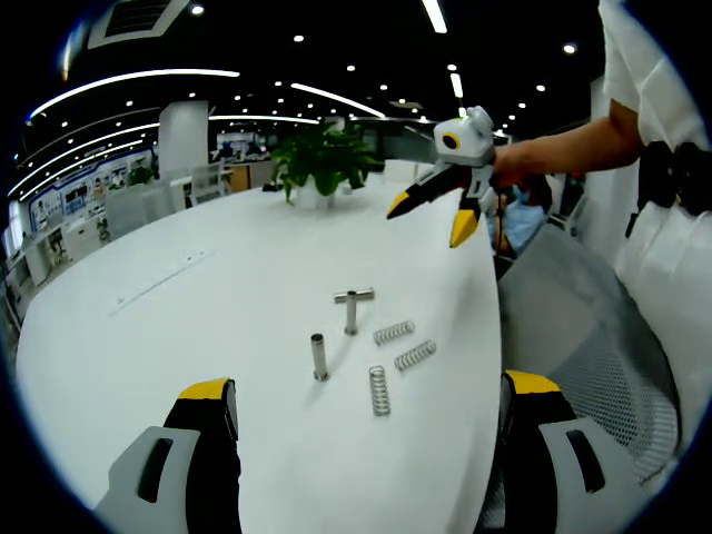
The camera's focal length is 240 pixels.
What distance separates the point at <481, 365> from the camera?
around 24 centimetres
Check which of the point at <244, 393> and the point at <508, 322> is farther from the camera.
the point at <508, 322>
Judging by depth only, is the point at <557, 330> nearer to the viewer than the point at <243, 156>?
yes
